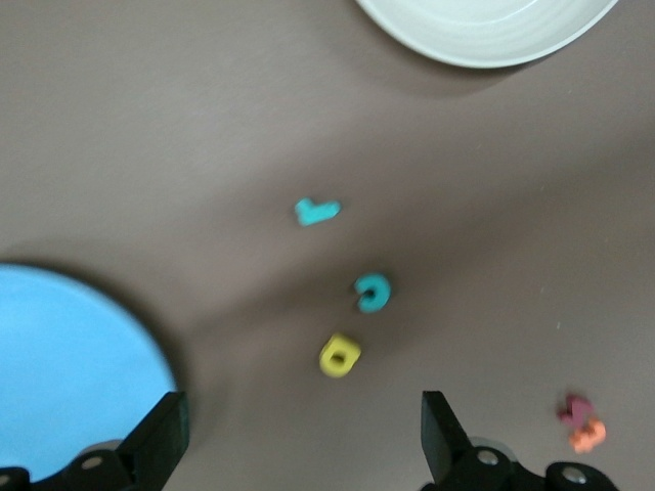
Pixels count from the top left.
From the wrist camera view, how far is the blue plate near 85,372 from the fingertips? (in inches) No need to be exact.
The gap is 8 in.
